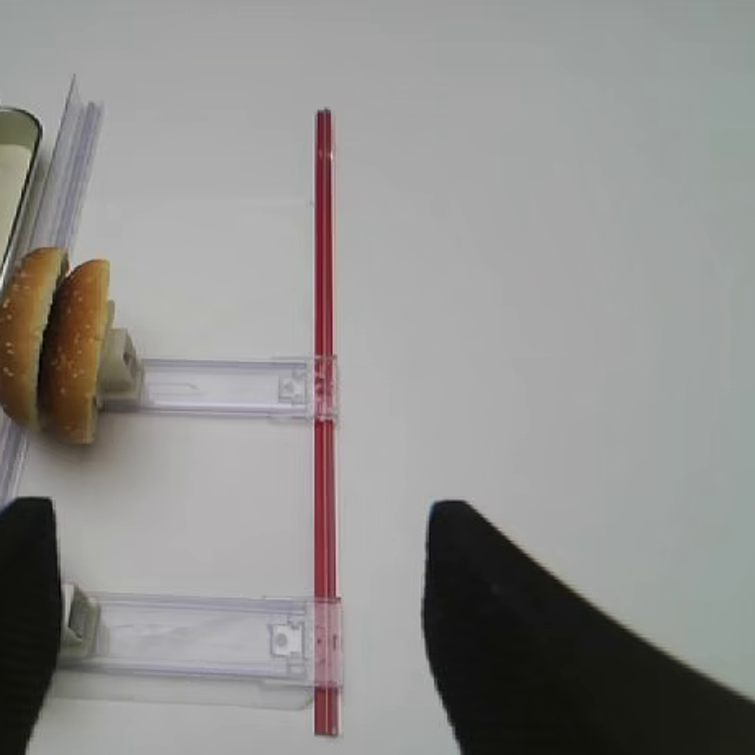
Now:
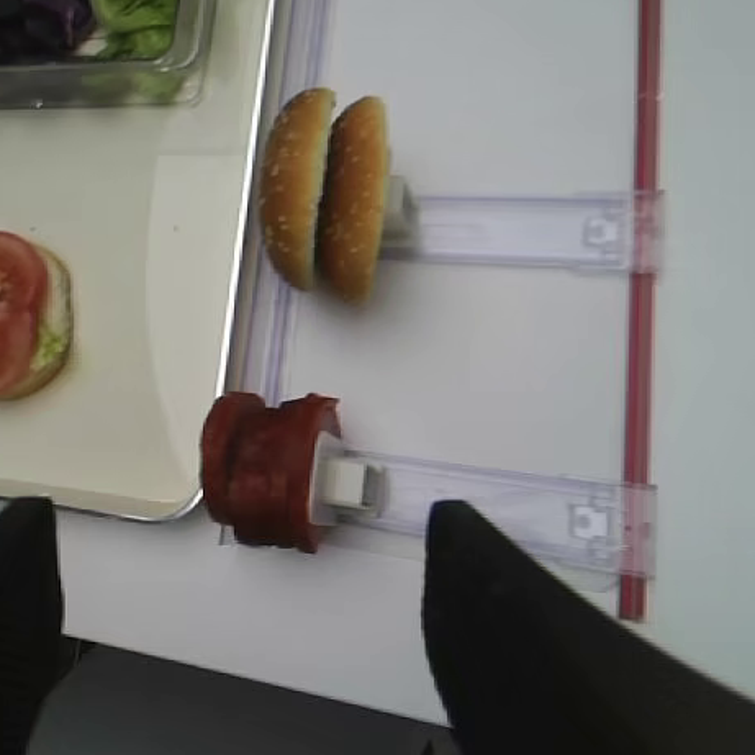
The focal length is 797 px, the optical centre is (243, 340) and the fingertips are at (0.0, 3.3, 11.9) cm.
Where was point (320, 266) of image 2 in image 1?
[43, 394]
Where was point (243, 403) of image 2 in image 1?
out of view
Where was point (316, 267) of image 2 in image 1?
[39, 394]
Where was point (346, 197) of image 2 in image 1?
[70, 330]
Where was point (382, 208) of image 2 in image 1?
[100, 338]
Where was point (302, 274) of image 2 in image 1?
[25, 399]
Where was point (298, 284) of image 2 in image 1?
[22, 412]
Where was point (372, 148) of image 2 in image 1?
[95, 290]
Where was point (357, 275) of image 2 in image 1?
[78, 400]
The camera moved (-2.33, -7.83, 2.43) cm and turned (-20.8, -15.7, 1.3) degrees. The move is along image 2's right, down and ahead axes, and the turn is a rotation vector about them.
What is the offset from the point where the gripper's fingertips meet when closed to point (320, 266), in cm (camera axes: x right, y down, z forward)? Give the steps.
Match in image 1: (43, 394)
Lens distortion: small
With the camera's turn undone = (43, 394) rotated by (20.8, 15.7, -1.3) degrees = (262, 101)
Shift in y = 101 - 266 = -165 px
Pixels from centre = 101 - 340 = -239 px
Depth = (focal length * move down - pixels from centre * move ahead) / shift = (797 * (-7.83) - (-239) * 2.43) / (-165) = (-6240.51 - (-580.77)) / (-165) = -5659.74 / (-165) = 34.3 cm
Right of the camera = (x - centre x) * depth / focal length = (320 - 243) * 34.3 / 797 = 3.3 cm
Down from the camera = (y - centre y) * depth / focal length = (266 - 340) * 34.3 / 797 = -3.2 cm
From the fingertips = (right, down, depth) - fingertips = (3.3, -3.2, 34.3) - (0.0, 3.3, 11.9) = (3.3, -6.5, 22.4) cm
Is that point where the fingertips would close? no
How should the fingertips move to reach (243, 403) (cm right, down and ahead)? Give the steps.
Match in image 1: out of view, so can't triangulate
Estimated depth: about 34.8 cm
Right of the camera = (x - centre x) * depth / focal length = (243 - 243) * 34.8 / 797 = 0.0 cm
Down from the camera = (y - centre y) * depth / focal length = (403 - 340) * 34.8 / 797 = 2.8 cm
From the fingertips = (right, down, depth) - fingertips = (0.0, 2.8, 34.8) - (0.0, 3.3, 11.9) = (0.0, -0.5, 22.9) cm
Is that point where the fingertips would close? no
